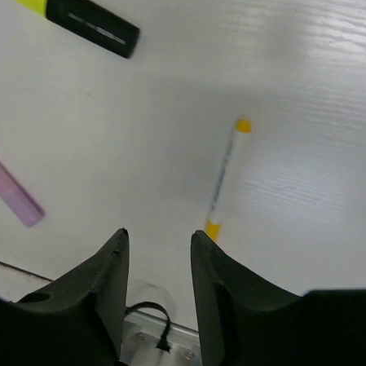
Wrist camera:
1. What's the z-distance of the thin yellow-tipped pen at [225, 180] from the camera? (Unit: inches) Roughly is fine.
11 in.
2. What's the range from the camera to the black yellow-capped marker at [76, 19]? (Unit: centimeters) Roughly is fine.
24 cm.
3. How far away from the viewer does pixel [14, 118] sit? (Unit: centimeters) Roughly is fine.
30 cm.
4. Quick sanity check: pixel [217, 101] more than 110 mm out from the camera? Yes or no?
Yes.
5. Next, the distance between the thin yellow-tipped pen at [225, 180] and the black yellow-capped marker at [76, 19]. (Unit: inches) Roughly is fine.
7 in.
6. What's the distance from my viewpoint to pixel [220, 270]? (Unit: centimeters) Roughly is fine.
9 cm.
